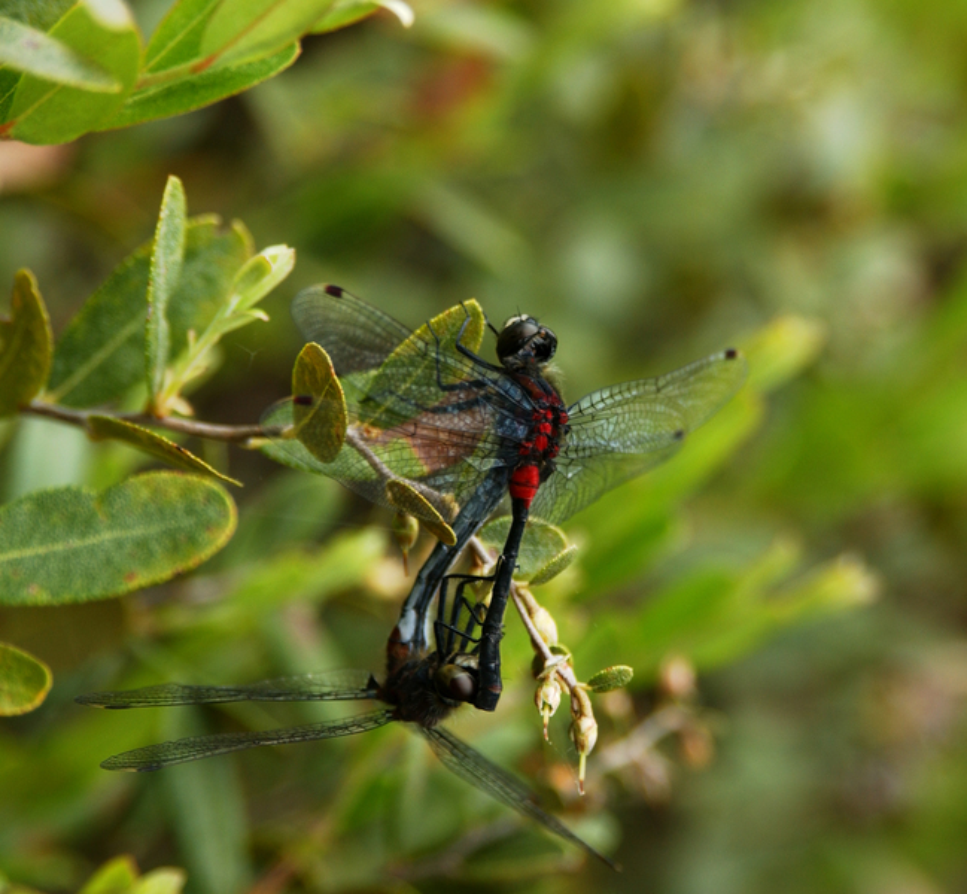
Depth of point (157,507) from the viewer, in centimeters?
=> 13.3 centimeters
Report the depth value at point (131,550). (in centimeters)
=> 13.2 centimeters
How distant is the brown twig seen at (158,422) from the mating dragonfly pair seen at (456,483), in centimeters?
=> 2.7 centimeters
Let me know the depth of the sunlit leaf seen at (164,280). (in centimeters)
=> 12.7 centimeters
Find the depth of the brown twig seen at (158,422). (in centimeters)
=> 13.3 centimeters
